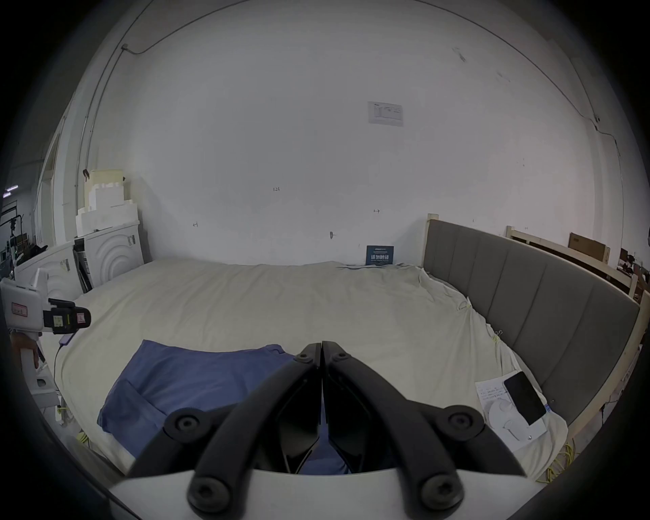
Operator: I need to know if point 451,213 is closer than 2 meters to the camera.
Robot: yes
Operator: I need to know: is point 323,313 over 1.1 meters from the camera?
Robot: no
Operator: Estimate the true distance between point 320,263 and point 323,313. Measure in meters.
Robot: ~0.58 meters
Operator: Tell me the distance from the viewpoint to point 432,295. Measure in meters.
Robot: 0.71 meters, roughly.
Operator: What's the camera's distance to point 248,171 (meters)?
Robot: Estimated at 1.07 meters.
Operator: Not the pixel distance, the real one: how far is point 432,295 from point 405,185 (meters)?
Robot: About 0.71 meters.
